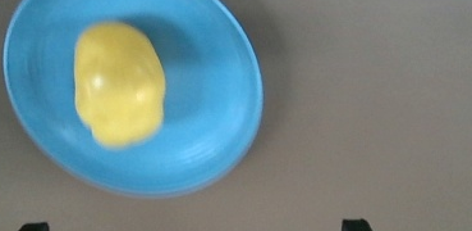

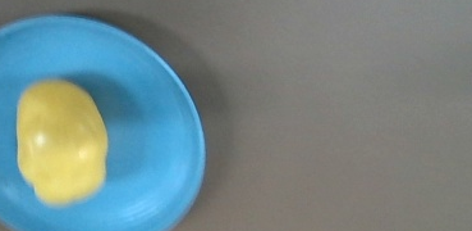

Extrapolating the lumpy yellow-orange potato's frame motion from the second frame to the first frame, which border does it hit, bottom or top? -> Top
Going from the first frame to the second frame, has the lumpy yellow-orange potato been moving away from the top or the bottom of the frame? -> The top
